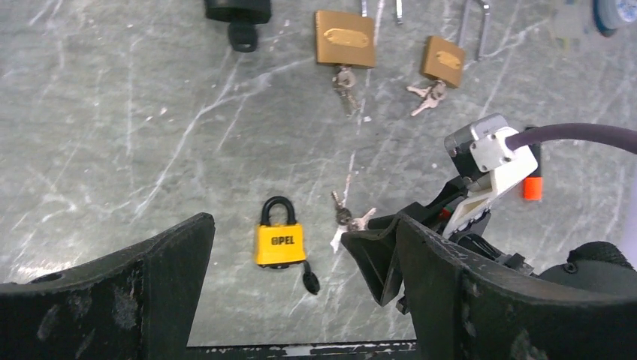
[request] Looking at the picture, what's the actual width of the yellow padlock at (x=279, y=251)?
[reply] 4.4 cm
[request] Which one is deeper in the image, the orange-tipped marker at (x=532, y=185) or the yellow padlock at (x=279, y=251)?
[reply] The orange-tipped marker
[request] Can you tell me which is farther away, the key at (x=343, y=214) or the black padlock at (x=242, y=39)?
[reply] The key
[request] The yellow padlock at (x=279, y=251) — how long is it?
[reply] 6.8 cm
